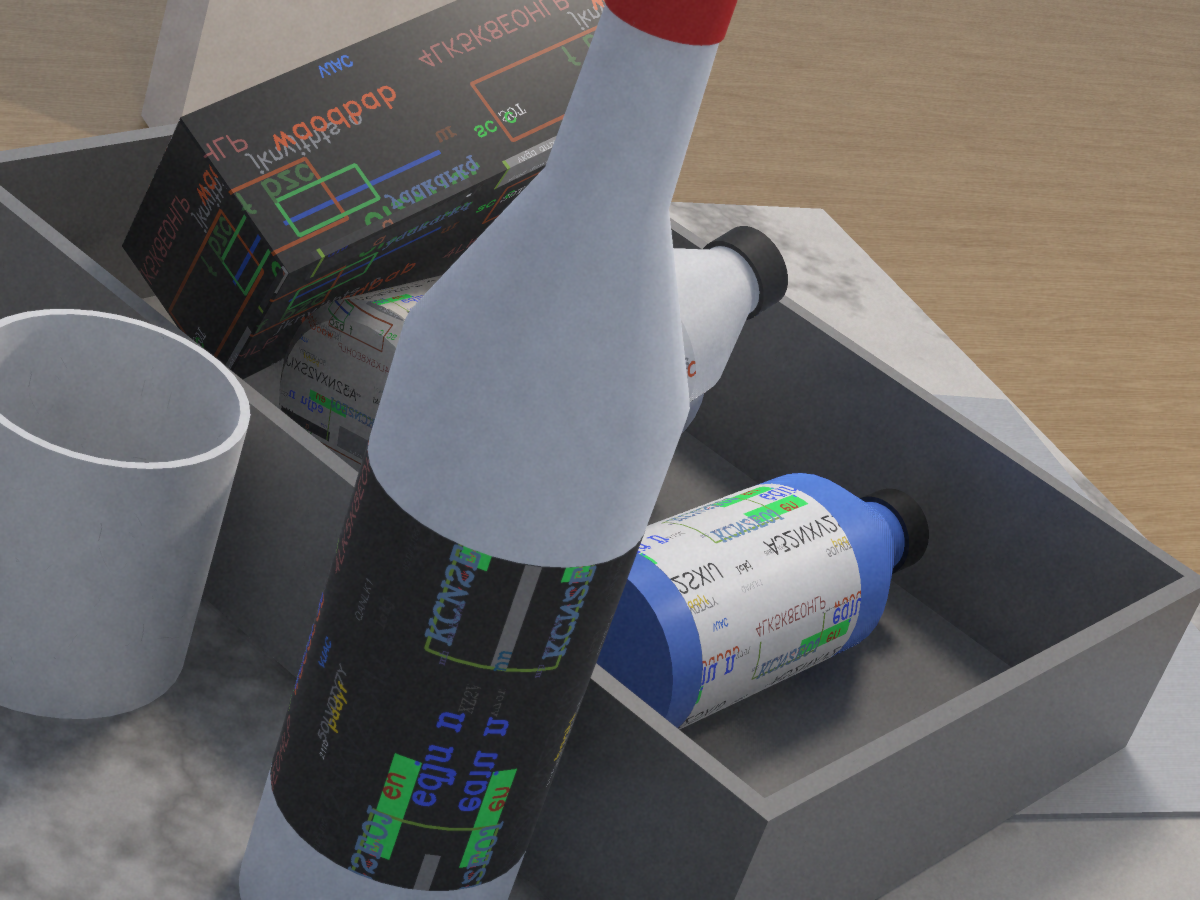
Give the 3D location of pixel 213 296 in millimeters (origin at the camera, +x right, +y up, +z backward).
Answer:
(-131, 52, -864)

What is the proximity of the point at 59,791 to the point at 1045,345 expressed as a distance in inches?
95.43

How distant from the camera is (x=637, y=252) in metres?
0.617

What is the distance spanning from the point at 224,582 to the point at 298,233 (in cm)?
11.6

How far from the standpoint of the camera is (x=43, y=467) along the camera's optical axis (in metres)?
0.724

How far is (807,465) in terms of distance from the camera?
987 mm

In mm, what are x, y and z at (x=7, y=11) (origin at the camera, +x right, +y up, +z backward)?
(-689, 510, -2975)

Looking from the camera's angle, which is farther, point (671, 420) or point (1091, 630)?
point (1091, 630)

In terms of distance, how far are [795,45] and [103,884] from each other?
306.1cm

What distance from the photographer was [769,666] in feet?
2.744

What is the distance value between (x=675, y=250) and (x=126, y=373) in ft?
0.613

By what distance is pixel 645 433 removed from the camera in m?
0.630

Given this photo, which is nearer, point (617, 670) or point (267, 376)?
point (617, 670)

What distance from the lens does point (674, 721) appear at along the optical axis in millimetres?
806

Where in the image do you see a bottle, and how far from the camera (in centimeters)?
(756,590), 82.6 centimeters

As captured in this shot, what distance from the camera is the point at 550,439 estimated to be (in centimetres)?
61.9

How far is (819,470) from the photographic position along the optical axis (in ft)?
3.227

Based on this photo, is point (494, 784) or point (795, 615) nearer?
point (494, 784)
